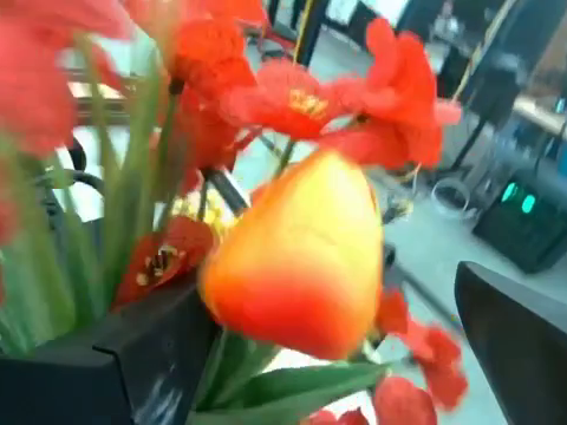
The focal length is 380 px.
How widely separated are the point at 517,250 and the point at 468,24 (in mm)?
1555

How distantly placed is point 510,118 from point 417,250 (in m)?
1.180

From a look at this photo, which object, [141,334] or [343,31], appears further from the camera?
[343,31]

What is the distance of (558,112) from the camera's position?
2.188m

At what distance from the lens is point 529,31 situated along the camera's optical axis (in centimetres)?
234.9

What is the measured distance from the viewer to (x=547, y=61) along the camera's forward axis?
2.504m

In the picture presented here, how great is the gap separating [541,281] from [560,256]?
0.728 ft

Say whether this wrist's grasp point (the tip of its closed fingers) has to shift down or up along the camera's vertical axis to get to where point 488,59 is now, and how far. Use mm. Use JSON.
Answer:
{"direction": "up", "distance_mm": 1026}

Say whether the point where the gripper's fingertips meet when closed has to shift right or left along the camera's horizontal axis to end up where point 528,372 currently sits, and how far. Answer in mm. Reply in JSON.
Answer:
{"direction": "right", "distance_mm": 36}

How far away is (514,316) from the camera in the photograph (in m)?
0.083

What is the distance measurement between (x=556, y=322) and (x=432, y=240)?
232.0cm

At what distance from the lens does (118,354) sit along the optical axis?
6.5cm

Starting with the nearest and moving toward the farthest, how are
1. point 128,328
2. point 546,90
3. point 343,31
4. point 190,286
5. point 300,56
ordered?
point 128,328, point 190,286, point 546,90, point 300,56, point 343,31

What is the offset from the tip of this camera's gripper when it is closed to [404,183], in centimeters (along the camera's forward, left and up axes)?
(258.7, -85.8, 22.7)

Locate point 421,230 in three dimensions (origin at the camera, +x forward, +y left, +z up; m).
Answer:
(2.269, -0.839, -0.112)

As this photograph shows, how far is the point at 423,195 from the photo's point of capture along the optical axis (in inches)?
104.10

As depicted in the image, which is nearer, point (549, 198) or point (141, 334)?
point (141, 334)

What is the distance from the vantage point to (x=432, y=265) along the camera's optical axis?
203.9cm

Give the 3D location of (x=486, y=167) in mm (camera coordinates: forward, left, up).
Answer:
(2627, -1447, 324)

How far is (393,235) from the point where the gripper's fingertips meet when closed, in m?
2.139

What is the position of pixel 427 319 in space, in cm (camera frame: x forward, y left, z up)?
(170.3, -65.9, -49.0)

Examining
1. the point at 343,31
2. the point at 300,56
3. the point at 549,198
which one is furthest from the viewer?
the point at 343,31

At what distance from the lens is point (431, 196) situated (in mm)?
2663

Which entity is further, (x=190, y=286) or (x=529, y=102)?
(x=529, y=102)

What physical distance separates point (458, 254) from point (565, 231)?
600 millimetres

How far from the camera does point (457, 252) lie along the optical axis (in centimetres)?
221.7

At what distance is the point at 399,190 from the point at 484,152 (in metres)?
0.709
